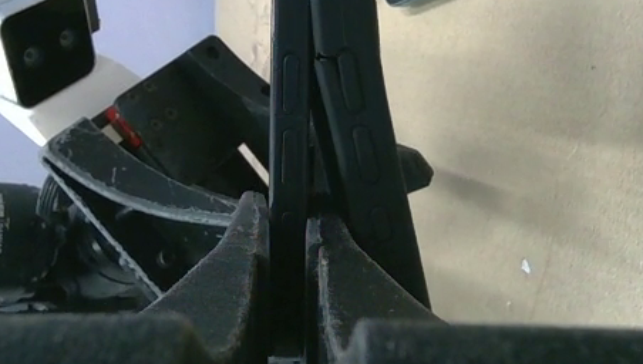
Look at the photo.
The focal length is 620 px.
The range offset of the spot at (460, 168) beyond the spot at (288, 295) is 0.185 meters.
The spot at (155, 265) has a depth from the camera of 0.232 meters.
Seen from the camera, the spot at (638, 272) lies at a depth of 0.202 meters.
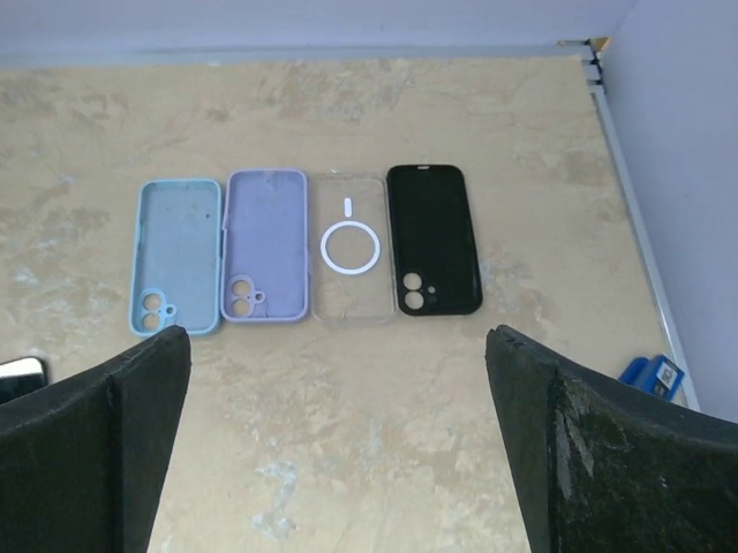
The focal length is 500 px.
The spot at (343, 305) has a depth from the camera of 0.443 meters.
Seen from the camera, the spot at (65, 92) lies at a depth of 0.499 meters.
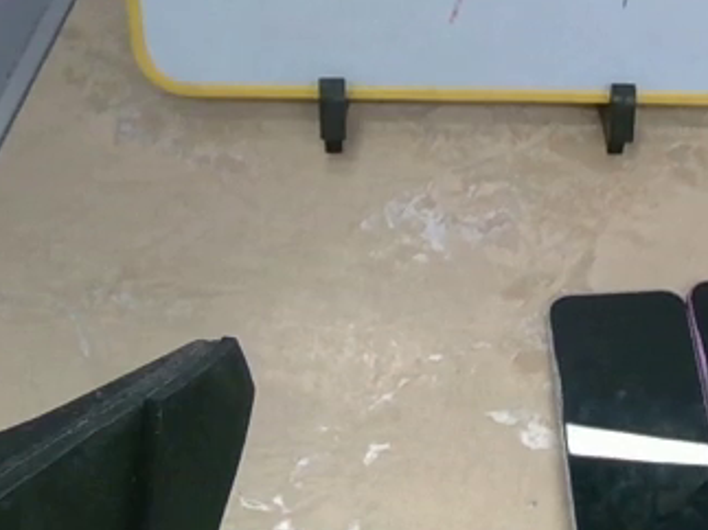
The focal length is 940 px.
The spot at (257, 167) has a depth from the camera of 0.504 meters.
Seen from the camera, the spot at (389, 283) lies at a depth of 0.470 meters.
